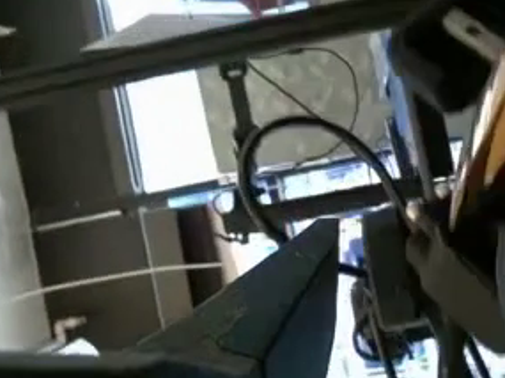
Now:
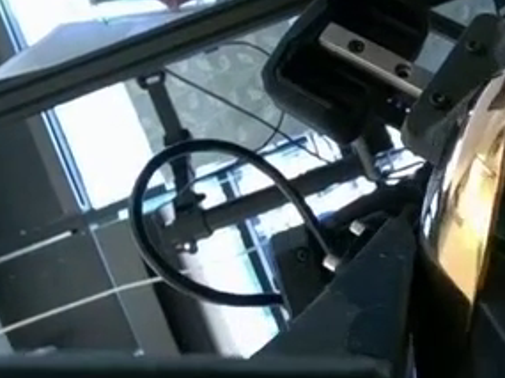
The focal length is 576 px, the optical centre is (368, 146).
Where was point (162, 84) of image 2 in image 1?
[241, 77]
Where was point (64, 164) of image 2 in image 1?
[126, 145]
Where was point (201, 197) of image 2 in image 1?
[260, 192]
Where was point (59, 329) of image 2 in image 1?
[96, 303]
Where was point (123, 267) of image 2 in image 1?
[162, 251]
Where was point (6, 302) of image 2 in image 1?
[49, 266]
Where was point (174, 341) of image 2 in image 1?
hidden
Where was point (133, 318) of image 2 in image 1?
[161, 302]
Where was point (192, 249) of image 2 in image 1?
[243, 240]
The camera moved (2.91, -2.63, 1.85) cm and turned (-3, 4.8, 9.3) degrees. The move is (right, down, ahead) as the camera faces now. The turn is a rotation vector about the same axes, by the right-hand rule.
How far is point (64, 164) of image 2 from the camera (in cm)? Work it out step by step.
In image 1: (126, 145)
Lens distortion: small
With the camera's turn undone = (126, 145) rotated by (3, -4.8, -9.3) degrees = (68, 159)
Shift in y = 159 − 164 = -5 px, too small to triangulate
Depth by eye ≈ 339.9 cm
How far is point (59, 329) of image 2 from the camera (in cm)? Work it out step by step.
In image 1: (96, 303)
Lens distortion: small
With the camera's turn undone = (96, 303) rotated by (3, -4.8, -9.3) degrees = (67, 324)
Shift in x = 67 − 59 = 8 px, too small to triangulate
Depth by eye ≈ 337.8 cm
